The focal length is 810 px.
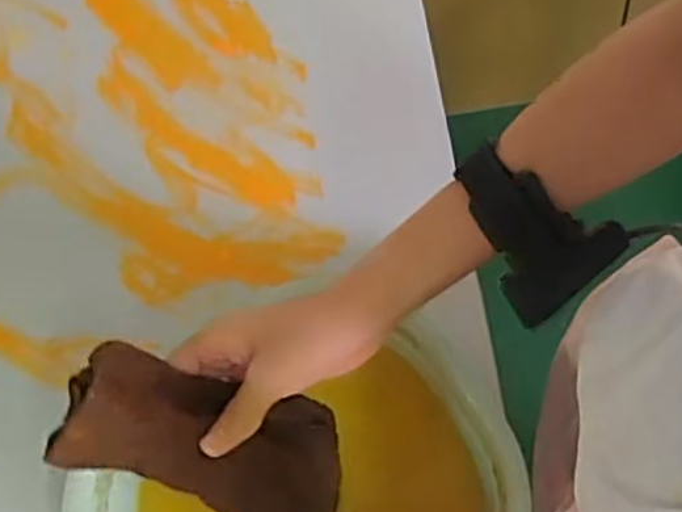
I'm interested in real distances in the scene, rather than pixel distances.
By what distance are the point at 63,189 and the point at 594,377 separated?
1.522ft

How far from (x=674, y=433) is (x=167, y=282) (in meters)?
0.403

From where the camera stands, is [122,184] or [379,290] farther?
[122,184]

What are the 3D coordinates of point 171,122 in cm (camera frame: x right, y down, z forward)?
(-13.7, -11.2, 69.9)

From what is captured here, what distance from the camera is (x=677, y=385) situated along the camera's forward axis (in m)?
0.365

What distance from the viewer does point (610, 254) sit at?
0.407 metres

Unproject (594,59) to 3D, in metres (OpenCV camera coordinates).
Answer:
(0.113, -0.087, 0.342)

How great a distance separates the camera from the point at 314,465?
466 mm

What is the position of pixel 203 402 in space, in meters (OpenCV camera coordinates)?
(-0.068, 0.074, 0.441)

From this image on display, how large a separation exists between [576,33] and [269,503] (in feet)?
3.253

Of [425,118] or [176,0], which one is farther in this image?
[176,0]

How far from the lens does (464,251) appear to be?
403mm

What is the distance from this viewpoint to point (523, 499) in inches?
18.36

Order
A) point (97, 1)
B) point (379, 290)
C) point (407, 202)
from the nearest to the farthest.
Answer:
point (379, 290)
point (407, 202)
point (97, 1)

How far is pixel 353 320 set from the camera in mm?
412

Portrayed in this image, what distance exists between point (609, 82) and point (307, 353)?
0.198 metres

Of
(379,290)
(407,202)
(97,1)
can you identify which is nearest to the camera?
(379,290)

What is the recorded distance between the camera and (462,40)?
1.184 m

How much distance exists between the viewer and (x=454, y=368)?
495 mm

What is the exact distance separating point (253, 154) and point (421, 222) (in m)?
0.299

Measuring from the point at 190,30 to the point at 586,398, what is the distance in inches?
20.41

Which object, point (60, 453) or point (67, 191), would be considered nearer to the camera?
point (60, 453)

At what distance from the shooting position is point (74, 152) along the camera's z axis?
698 mm
